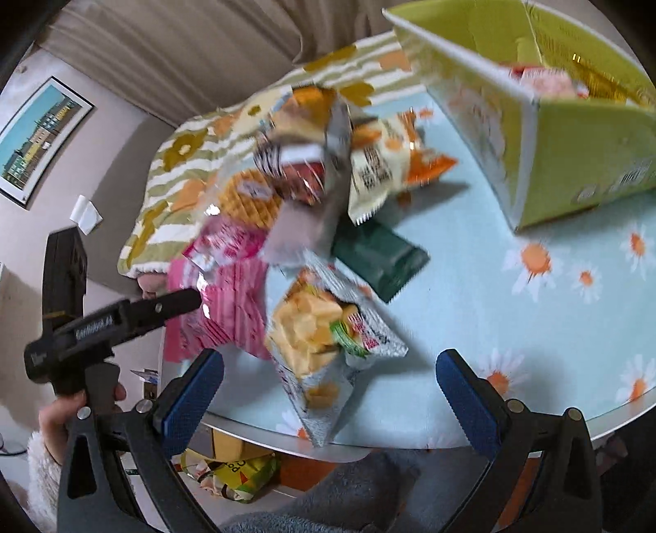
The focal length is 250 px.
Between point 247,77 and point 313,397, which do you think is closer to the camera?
point 313,397

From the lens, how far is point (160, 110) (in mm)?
1109

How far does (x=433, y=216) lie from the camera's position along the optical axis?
0.214 metres

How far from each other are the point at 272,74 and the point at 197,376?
1.616m

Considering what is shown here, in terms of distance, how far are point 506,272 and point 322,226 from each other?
169 millimetres

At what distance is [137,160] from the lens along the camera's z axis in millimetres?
1025

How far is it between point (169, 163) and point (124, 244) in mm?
471

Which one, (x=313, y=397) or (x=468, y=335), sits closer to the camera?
(x=313, y=397)

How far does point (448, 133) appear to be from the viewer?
23.2cm

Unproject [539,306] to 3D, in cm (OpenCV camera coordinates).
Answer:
(16.1, 2.0, 14.1)

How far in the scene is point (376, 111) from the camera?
0.298 metres

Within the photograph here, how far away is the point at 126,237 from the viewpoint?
3.134 feet

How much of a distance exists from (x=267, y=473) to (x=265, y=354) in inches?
33.34

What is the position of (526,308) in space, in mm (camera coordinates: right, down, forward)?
(151, 22, 147)

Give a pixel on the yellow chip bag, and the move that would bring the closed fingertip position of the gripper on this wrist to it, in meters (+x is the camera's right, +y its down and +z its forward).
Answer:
(315,332), offset (-0.009, -0.006, 0.016)

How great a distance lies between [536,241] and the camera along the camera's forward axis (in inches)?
6.02

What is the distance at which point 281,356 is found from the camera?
0.499 ft

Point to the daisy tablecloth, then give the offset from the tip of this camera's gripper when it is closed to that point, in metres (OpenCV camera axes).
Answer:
[512,303], offset (0.140, -0.018, 0.026)
